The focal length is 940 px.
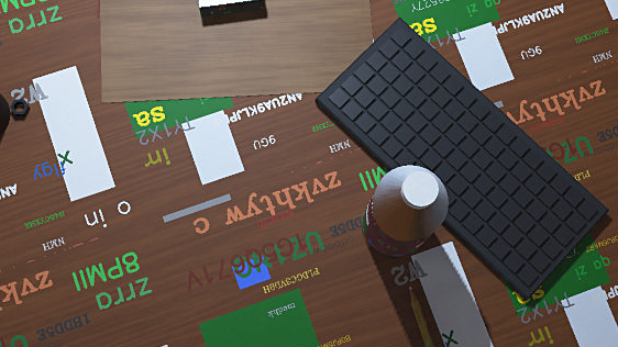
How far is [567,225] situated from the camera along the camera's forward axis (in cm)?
96.3

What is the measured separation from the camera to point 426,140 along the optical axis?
977mm

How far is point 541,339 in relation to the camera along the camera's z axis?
0.95 m

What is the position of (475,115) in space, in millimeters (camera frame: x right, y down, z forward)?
(175, -61, 984)

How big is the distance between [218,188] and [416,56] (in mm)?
250

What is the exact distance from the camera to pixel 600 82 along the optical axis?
3.328 feet

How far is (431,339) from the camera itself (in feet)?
3.10

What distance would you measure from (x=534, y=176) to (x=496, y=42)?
15.7cm

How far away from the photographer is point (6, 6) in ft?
3.32

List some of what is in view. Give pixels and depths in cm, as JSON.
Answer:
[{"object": "bottle", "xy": [404, 211], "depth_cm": 81.0}]

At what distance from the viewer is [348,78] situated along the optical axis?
0.99m

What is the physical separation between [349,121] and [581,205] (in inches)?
10.08

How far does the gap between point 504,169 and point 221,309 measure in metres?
0.32

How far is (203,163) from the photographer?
98.2 cm

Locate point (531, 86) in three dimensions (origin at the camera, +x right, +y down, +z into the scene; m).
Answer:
(0.240, -0.094, 1.011)
